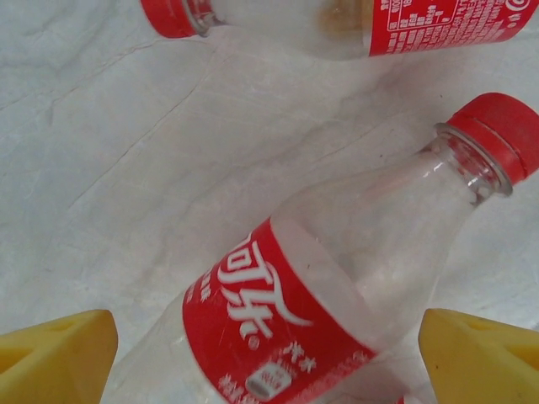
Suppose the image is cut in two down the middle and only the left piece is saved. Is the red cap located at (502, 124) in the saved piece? no
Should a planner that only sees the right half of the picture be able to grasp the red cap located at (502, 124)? yes
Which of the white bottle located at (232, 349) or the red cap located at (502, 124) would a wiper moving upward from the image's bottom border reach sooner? the white bottle
